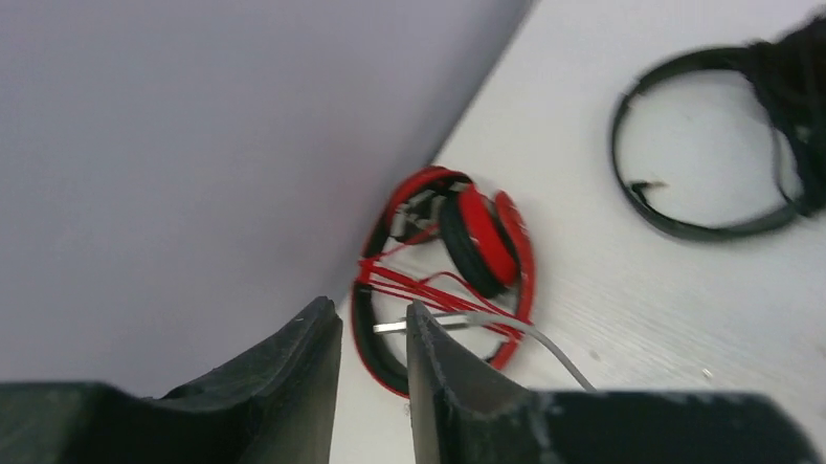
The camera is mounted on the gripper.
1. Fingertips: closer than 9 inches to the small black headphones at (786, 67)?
no
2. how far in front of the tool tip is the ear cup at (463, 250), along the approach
5.5 inches
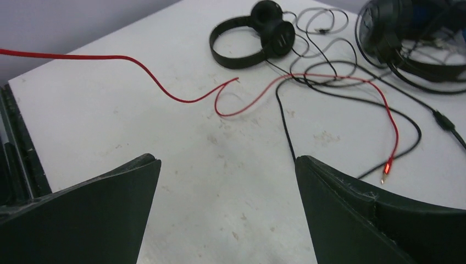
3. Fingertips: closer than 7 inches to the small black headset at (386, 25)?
no
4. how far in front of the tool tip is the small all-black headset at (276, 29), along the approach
13.7 inches
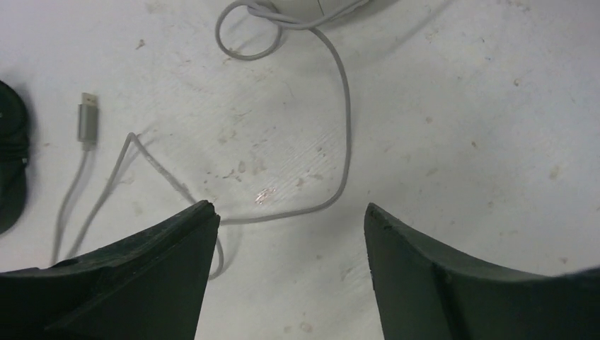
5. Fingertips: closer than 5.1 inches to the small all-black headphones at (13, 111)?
no
